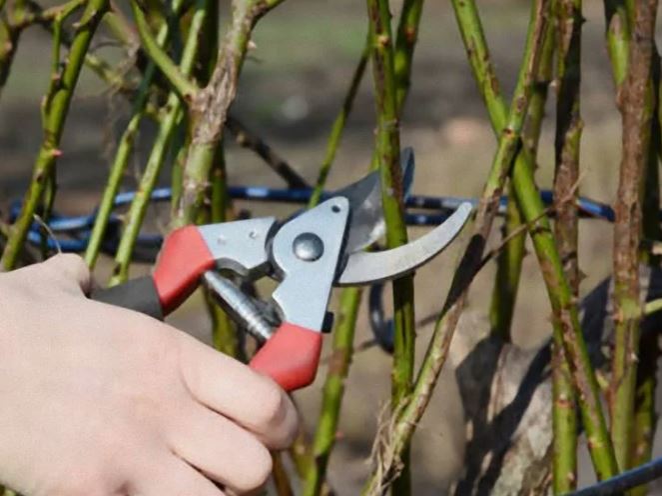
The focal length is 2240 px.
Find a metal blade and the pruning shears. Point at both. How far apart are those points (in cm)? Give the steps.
Metal blade: pixel (402, 254), depth ≈ 97.7 cm
Pruning shears: pixel (289, 263), depth ≈ 97.7 cm
Offset in the image plane ≈ 5.0 cm
Depth offset = 97.7 − 97.7 = 0.0 cm
Distance = √(offset in the image plane² + depth offset²) = √(5.0² + 0.0²) = 5.0 cm
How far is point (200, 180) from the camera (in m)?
1.038
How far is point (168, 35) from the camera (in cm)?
111.8
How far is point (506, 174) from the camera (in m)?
1.021
